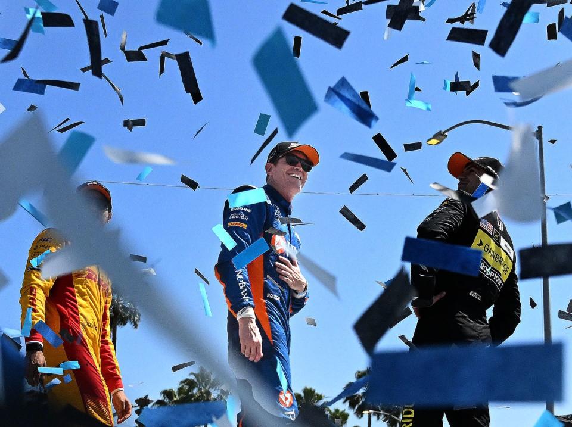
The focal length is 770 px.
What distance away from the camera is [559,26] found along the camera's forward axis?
3074 millimetres

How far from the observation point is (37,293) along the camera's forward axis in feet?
10.6

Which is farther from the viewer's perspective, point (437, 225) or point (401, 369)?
point (437, 225)

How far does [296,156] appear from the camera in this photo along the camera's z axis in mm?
3797

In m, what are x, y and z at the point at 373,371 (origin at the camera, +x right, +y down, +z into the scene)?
(0.28, 0.50, 2.45)

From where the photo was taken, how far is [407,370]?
249cm

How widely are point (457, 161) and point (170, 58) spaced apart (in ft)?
4.92

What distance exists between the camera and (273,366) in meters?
3.28

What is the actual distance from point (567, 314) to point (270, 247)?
1741mm

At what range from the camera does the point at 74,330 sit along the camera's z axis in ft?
11.0

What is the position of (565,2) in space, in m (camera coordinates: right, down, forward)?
(1.09, -0.82, 3.00)

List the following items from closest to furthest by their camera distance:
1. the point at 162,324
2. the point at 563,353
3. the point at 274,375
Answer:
the point at 162,324 → the point at 563,353 → the point at 274,375

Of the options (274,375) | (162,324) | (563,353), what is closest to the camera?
(162,324)

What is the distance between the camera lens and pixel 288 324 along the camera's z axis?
3506mm

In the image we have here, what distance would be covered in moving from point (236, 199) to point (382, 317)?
1007 millimetres

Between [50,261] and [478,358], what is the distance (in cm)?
159

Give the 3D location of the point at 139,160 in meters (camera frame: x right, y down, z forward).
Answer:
(-0.57, -0.21, 3.03)

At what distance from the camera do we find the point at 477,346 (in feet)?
10.7

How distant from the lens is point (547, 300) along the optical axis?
10211 millimetres

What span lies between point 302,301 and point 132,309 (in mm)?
985

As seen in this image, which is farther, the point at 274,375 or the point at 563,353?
the point at 274,375

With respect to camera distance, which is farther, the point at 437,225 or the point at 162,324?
the point at 437,225

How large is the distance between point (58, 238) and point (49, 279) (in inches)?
7.7
